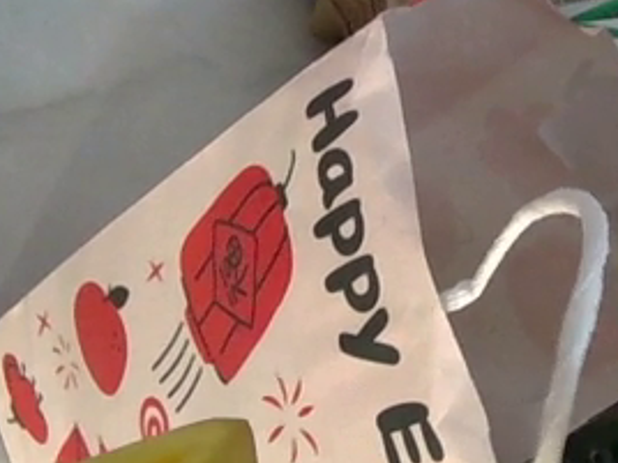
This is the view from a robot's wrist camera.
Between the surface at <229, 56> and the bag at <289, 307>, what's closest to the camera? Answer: bag at <289, 307>
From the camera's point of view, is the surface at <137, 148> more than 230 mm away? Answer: Yes
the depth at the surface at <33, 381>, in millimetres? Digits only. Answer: 357
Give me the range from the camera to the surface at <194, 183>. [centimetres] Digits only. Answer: 26.1
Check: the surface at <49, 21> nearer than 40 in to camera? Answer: Yes
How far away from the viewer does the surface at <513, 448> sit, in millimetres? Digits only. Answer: 189
